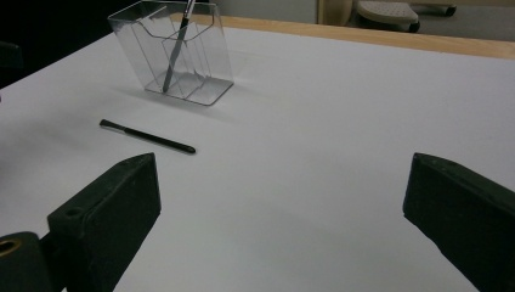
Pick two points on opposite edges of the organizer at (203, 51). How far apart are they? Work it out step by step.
Real size: about 13.3 cm
Opposite edges: (125, 52), (227, 52)
Size in pixels = 227 - 125 = 102 px
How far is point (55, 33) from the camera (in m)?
0.919
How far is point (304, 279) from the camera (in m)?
0.176
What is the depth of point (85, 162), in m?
0.287
